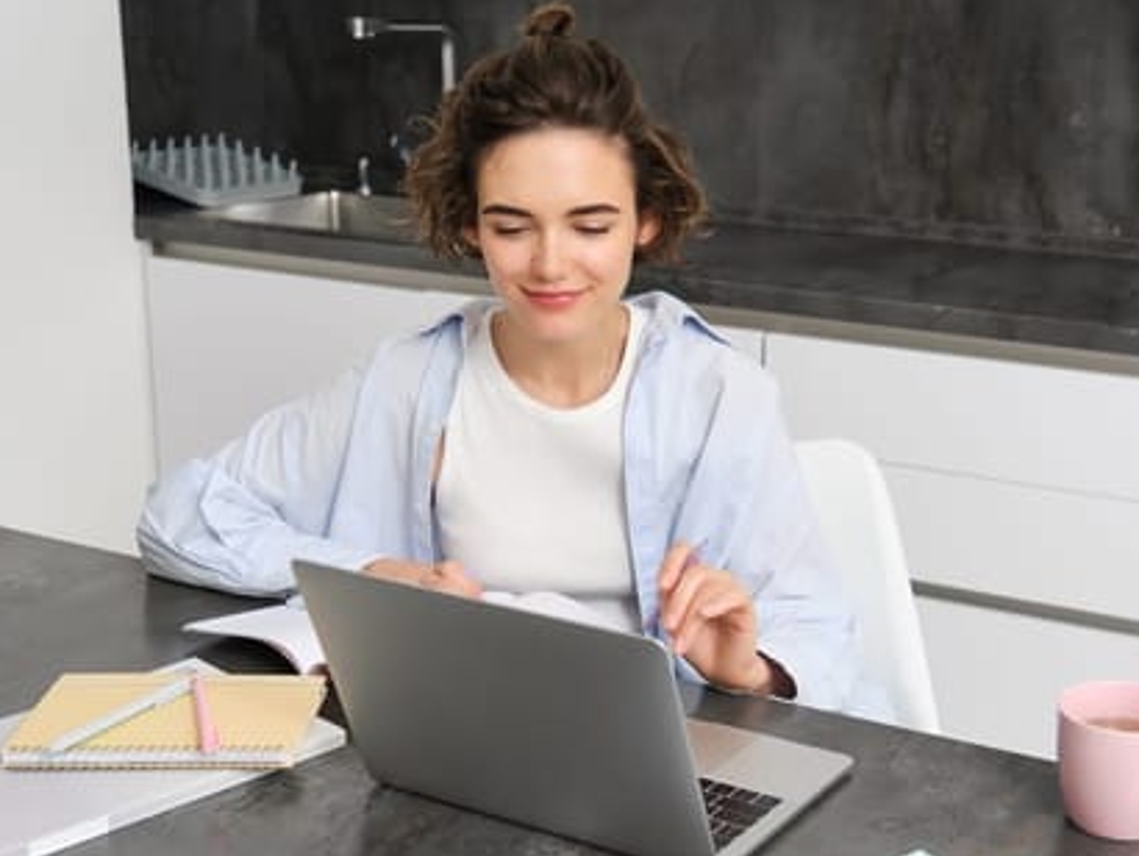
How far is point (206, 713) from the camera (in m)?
1.203
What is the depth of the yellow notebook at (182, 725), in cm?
121.2
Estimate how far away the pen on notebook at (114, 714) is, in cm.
121.0
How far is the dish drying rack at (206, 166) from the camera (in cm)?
332.2
